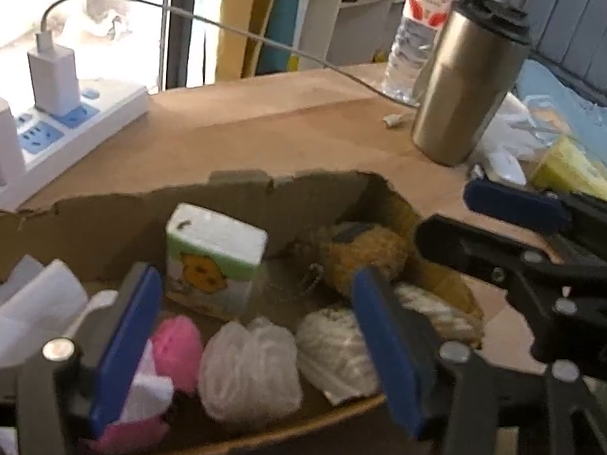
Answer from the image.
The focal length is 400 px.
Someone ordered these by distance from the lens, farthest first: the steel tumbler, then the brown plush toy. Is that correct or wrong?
correct
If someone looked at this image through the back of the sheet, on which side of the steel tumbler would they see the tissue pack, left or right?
right
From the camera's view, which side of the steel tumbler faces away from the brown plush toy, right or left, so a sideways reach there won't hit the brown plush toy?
right
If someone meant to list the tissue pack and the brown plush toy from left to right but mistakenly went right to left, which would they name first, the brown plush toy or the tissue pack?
the brown plush toy
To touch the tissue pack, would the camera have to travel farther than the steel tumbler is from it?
no
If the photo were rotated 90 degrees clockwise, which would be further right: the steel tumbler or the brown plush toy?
the steel tumbler
